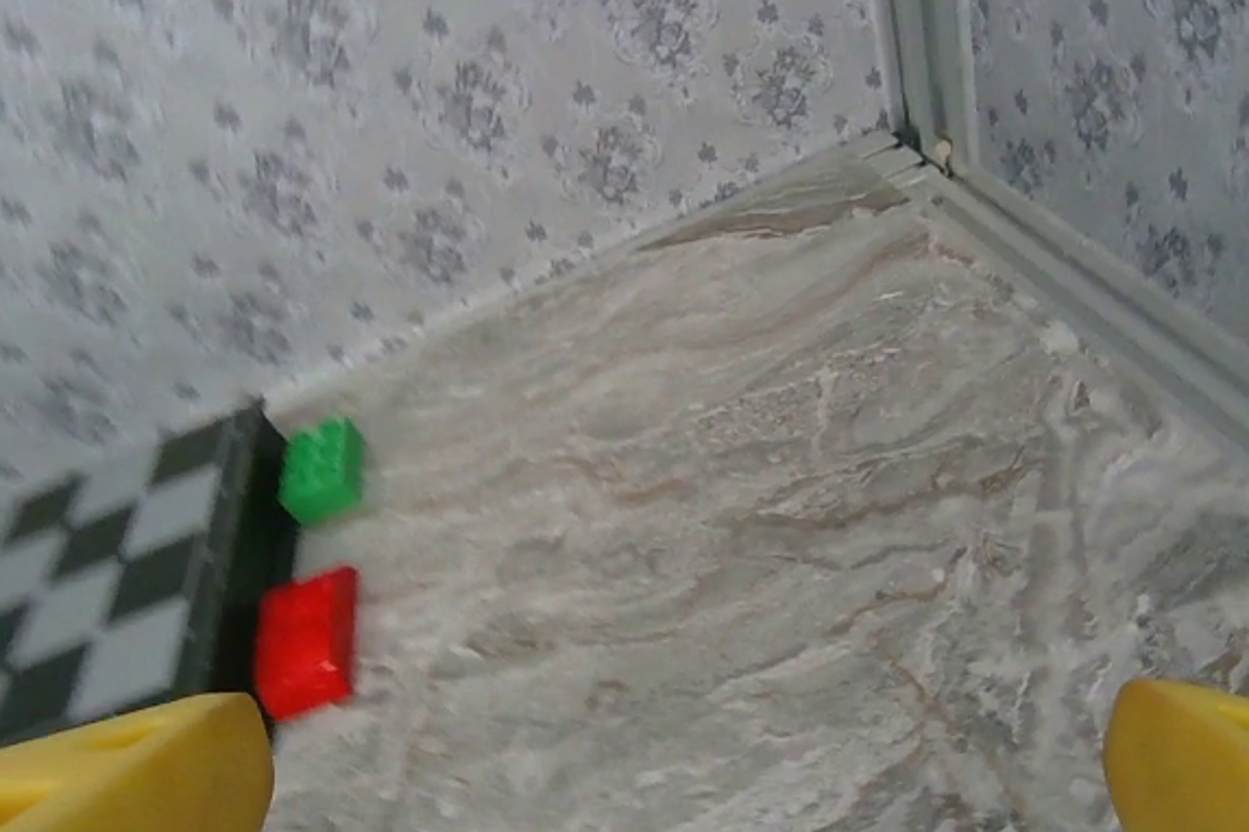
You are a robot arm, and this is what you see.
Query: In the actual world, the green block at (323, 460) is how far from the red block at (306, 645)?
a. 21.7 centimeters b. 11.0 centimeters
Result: b.
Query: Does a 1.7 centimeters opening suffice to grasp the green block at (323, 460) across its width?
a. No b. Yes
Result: a.
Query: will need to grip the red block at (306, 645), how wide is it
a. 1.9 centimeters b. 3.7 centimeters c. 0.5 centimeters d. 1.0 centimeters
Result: b.
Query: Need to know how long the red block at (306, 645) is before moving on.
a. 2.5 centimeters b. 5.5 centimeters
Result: b.
